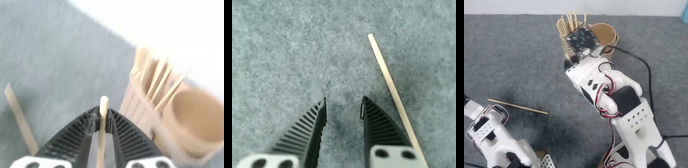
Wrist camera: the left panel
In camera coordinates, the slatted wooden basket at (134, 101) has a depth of 10.7in.
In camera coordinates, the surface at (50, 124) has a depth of 13.1in.
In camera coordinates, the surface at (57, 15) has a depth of 21.6in.
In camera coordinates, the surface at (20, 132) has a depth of 12.3in.
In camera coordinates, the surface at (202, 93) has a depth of 9.0in.
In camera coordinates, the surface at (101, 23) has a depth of 22.1in.
